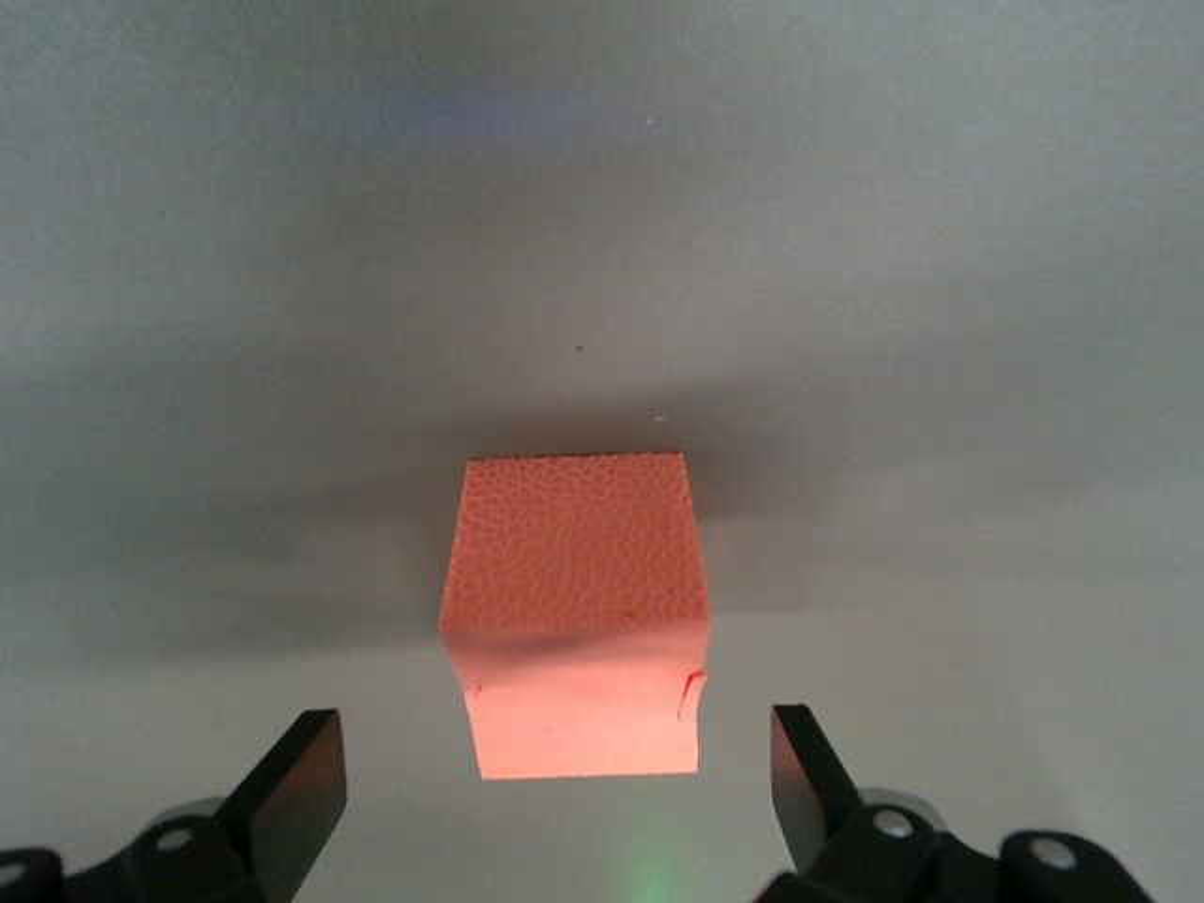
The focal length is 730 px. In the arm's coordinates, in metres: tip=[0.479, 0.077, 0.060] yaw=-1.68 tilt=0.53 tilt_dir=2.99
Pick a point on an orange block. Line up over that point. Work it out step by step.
Orange block: at (578, 610)
Where the gripper would land: (561, 676)
Offset right in the picture ≈ 0.004 m
Offset up in the picture ≈ 0.019 m
Picture right, in the arm's axes = (cos(yaw), sin(yaw)) = (cos(-1.68), sin(-1.68)) = (-0.109, -0.994)
Picture up, in the arm's axes = (-sin(yaw), cos(yaw)) = (0.994, -0.109)
Move = offset right · picture right + offset up · picture up = 0.004 · (-0.109, -0.994) + 0.019 · (0.994, -0.109) = (0.018, -0.006) m
Target = tip + move = (0.479, 0.077) + (0.018, -0.006) = (0.497, 0.071) m
Distance to move = √(0.018² + (-0.006)²) = 0.019 m
Lined up before the move (within 0.02 m)? 0.019 < 0.02, so yes
